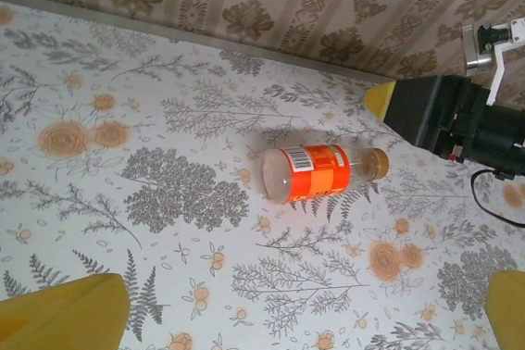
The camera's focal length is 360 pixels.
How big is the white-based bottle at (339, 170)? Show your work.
True size ≈ 15.6 cm
Edges: (261, 177), (388, 166)
Apparent size = √((388 - 261)² + (177 - 166)²) = 127 px
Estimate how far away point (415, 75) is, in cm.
61.0
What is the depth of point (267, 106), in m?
0.459
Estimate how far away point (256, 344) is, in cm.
33.4
